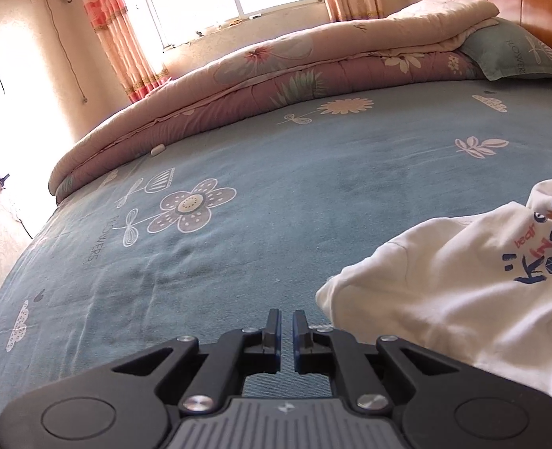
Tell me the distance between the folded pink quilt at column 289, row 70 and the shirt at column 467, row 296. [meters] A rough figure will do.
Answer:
The 3D distance between the folded pink quilt at column 289, row 70 and the shirt at column 467, row 296 comes to 0.82m.
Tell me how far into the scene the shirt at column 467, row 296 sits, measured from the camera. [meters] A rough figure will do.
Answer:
Looking through the camera, the shirt at column 467, row 296 is about 0.20m away.
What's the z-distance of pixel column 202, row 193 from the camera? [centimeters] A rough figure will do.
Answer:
The depth of pixel column 202, row 193 is 55cm.
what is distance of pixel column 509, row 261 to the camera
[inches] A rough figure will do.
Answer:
Pixel column 509, row 261 lies at roughly 9in from the camera.
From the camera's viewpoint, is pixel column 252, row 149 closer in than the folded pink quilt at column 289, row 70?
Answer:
Yes
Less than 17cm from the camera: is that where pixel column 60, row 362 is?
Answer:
No
